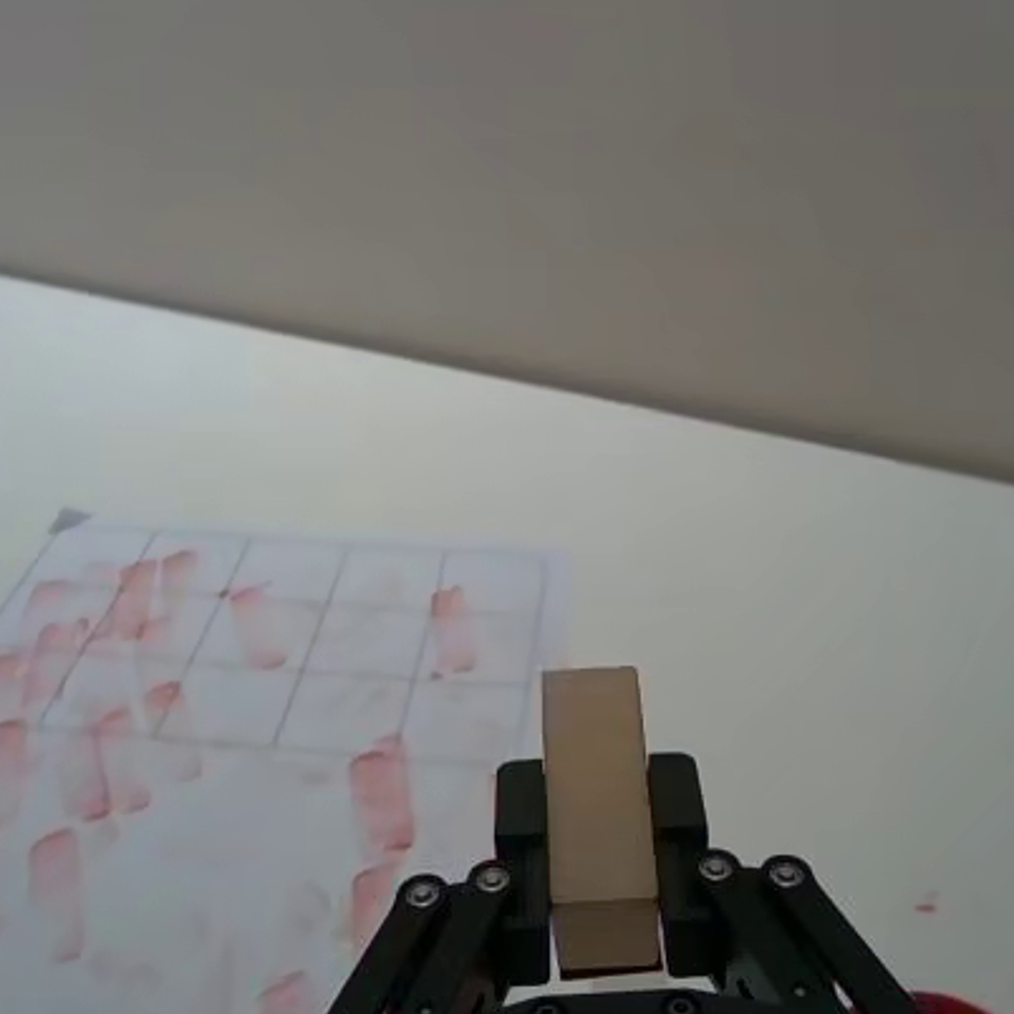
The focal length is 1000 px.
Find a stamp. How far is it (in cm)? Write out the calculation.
Pixel: (596, 810)
Endpoints: (590, 670), (608, 969)
Size in pixels = sqrt((608 - 590)^2 + (969 - 670)^2) = 300 px
Real size: about 5.0 cm
Depth = focal length * real size / size in pixels = 1000 * 5.0 / 300 = 16.7 cm
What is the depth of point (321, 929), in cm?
27.8
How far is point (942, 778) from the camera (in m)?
0.312
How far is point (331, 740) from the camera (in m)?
0.321
